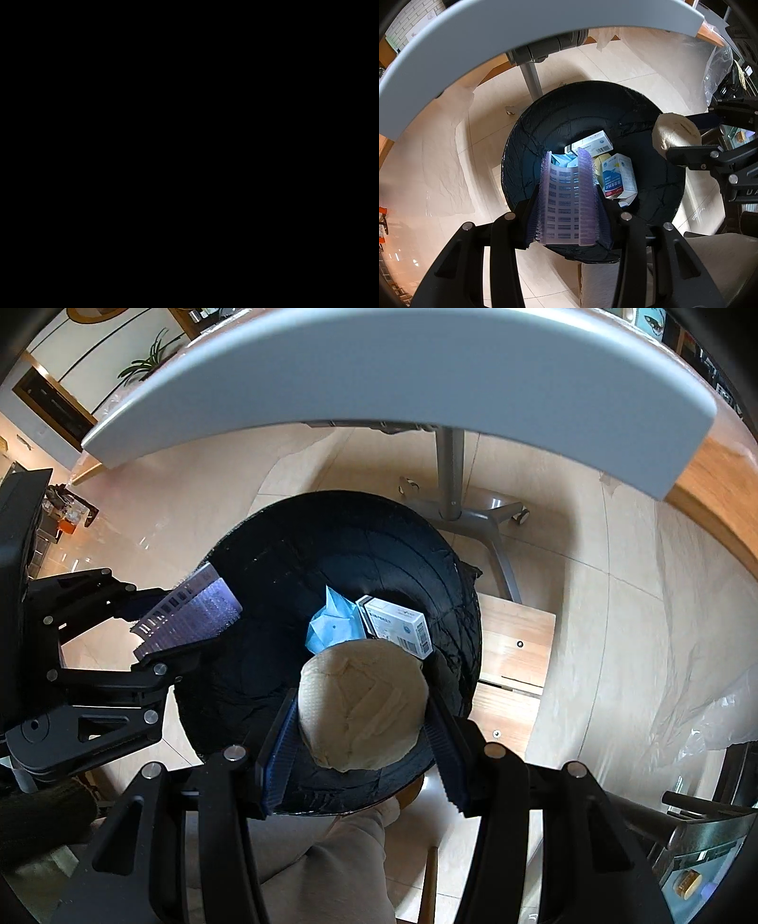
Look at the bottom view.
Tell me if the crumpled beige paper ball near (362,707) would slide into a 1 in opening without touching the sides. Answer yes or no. No.
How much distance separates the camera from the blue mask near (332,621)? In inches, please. ~11.9 in.
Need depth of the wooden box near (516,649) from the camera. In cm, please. ~36.4 cm.
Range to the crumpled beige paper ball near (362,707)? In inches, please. ~4.0 in.
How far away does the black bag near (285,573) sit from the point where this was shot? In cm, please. ~28.0 cm.
